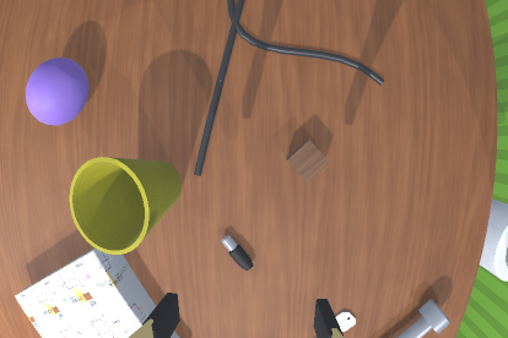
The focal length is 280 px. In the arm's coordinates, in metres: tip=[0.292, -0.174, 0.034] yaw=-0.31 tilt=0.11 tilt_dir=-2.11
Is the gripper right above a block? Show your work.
Block: at (307, 161)
Going straight down, the gripper lands at: (258, 238)
Error right in the image ≈ 0.039 m
Error up in the image ≈ 0.074 m
Image right, in the arm's axes = (cos(yaw), sin(yaw)) = (cos(-0.31), sin(-0.31)) = (0.952, -0.305)
Image up, in the arm's axes = (-sin(yaw), cos(yaw)) = (0.305, 0.952)
Move = error right × image right + error up × image up = 0.039 × (0.952, -0.305) + 0.074 × (0.305, 0.952) = (0.060, 0.059) m
Goal = tip + move = (0.292, -0.174) + (0.060, 0.059) = (0.352, -0.115) m
Length of the move = √(0.060² + 0.059²) = 0.084 m
Lined up (within 0.02 m)? 0.084 ≥ 0.02, so no
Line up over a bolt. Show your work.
Bolt: at (410, 336)
Going straight down, the gripper lands at: (258, 238)
Error right in the image ≈ 0.167 m
Error up in the image ≈ -0.107 m
Image right, in the arm's axes = (cos(yaw), sin(yaw)) = (cos(-0.31), sin(-0.31)) = (0.952, -0.305)
Image up, in the arm's axes = (-sin(yaw), cos(yaw)) = (0.305, 0.952)
Move = error right × image right + error up × image up = 0.167 × (0.952, -0.305) + (-0.107) × (0.305, 0.952) = (0.126, -0.153) m
Goal = tip + move = (0.292, -0.174) + (0.126, -0.153) = (0.418, -0.327) m
Length of the move = √(0.126² + (-0.153)²) = 0.198 m
Lined up before the move (within 0.02 m)? 0.198 ≥ 0.02, so no
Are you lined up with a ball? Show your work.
Ball: at (57, 91)
Going straight down, the gripper lands at: (258, 238)
Error right in the image ≈ -0.174 m
Error up in the image ≈ 0.136 m
Image right, in the arm's axes = (cos(yaw), sin(yaw)) = (cos(-0.31), sin(-0.31)) = (0.952, -0.305)
Image up, in the arm's axes = (-sin(yaw), cos(yaw)) = (0.305, 0.952)
Move = error right × image right + error up × image up = -0.174 × (0.952, -0.305) + 0.136 × (0.305, 0.952) = (-0.124, 0.183) m
Goal = tip + move = (0.292, -0.174) + (-0.124, 0.183) = (0.168, 0.009) m
Length of the move = √((-0.124)² + 0.183²) = 0.221 m
Lined up (within 0.02 m)? 0.221 ≥ 0.02, so no
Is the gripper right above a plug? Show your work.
Plug: at (237, 254)
Going straight down, the gripper lands at: (258, 238)
Error right in the image ≈ -0.018 m
Error up in the image ≈ -0.011 m
Image right, in the arm's axes = (cos(yaw), sin(yaw)) = (cos(-0.31), sin(-0.31)) = (0.952, -0.305)
Image up, in the arm's axes = (-sin(yaw), cos(yaw)) = (0.305, 0.952)
Move = error right × image right + error up × image up = -0.018 × (0.952, -0.305) + (-0.011) × (0.305, 0.952) = (-0.020, -0.005) m
Goal = tip + move = (0.292, -0.174) + (-0.020, -0.005) = (0.272, -0.179) m
Length of the move = √((-0.020)² + (-0.005)²) = 0.021 m
Lined up (within 0.02 m)? 0.021 ≥ 0.02, so no
